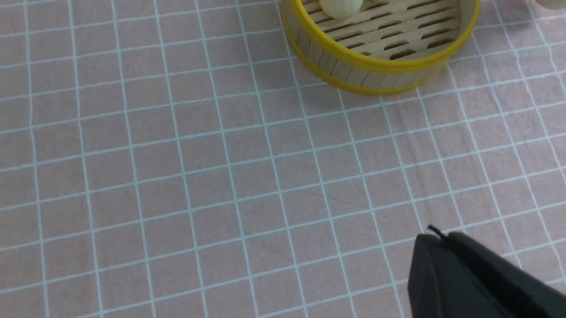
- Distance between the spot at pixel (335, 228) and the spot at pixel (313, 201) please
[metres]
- Close to 0.038 m.
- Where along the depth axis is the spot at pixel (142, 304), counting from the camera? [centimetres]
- 39.1 cm.
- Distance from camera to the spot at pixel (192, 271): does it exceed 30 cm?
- yes
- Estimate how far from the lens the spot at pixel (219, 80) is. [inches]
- Maybe 18.6 in.
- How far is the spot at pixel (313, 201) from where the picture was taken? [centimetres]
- It's about 43.9 cm away.
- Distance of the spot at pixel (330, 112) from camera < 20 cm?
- no
